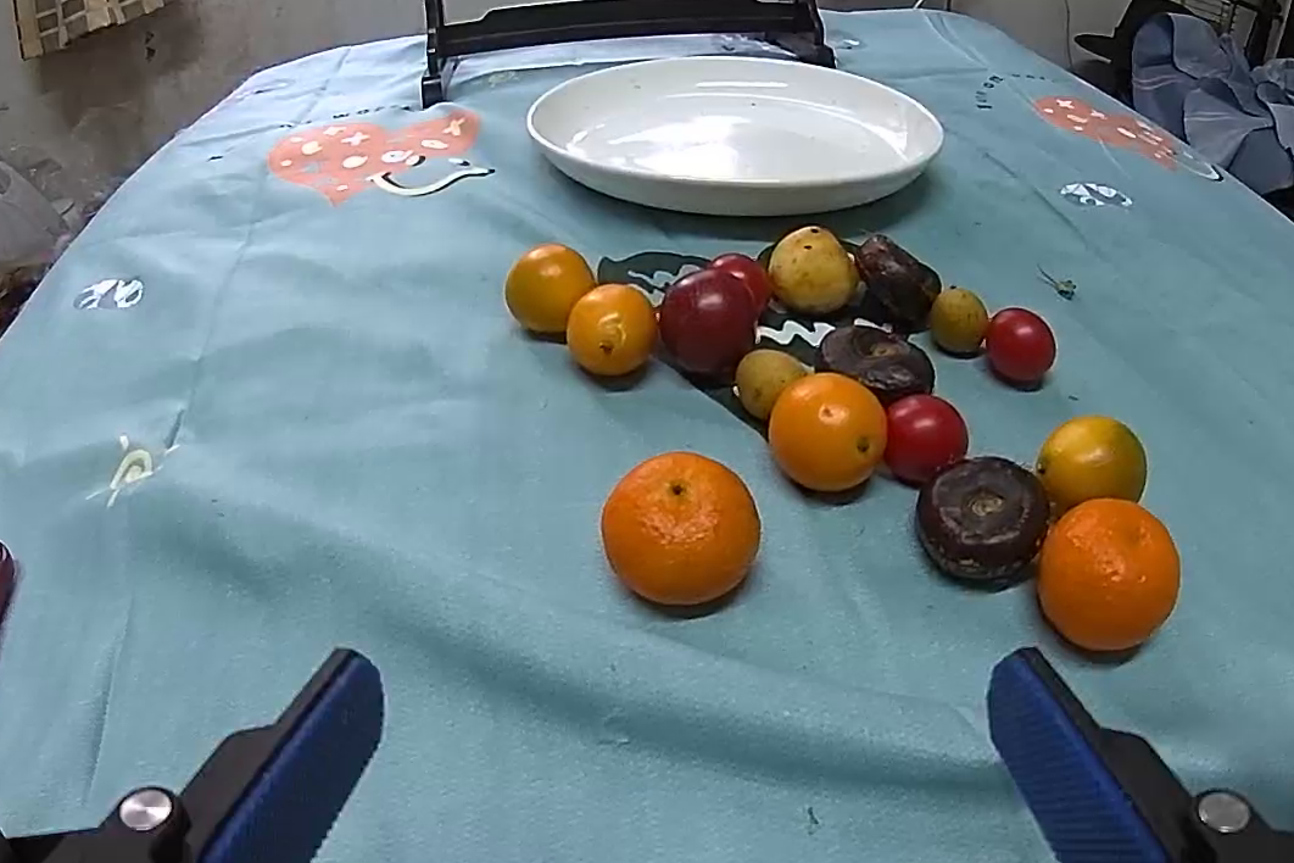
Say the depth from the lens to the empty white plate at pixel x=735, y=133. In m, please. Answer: The camera is 0.47 metres from the empty white plate at pixel x=735, y=133.
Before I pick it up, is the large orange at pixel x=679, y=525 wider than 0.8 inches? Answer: yes
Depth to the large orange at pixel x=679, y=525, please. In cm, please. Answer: Roughly 20 centimetres.
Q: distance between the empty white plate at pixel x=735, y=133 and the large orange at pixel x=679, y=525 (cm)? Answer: roughly 36 centimetres
